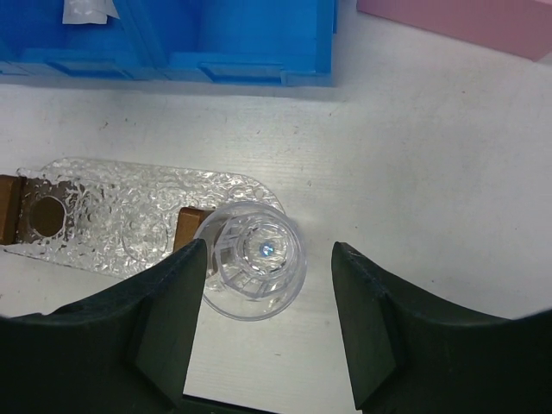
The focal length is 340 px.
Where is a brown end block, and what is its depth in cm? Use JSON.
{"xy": [191, 217], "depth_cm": 25.4}
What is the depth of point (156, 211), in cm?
34.6
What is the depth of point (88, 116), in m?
0.363
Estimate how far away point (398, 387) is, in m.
0.073
